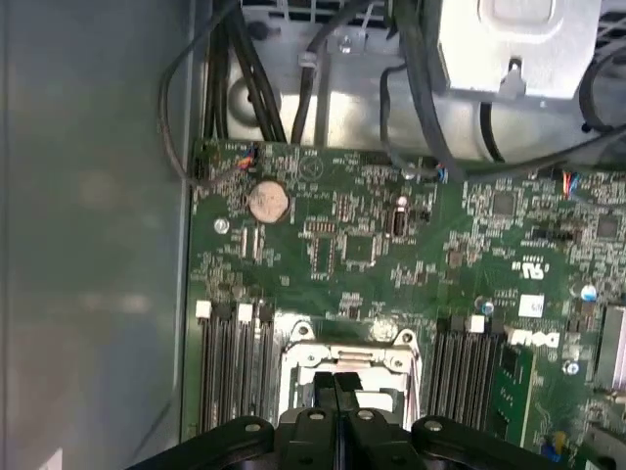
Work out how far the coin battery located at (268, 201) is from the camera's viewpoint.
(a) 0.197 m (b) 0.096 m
a
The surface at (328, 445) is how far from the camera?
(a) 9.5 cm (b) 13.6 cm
a
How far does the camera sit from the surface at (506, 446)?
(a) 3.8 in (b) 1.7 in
a
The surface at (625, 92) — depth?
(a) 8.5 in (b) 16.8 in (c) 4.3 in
a
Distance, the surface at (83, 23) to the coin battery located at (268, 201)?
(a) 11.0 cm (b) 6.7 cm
a
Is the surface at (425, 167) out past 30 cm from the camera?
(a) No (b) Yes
a
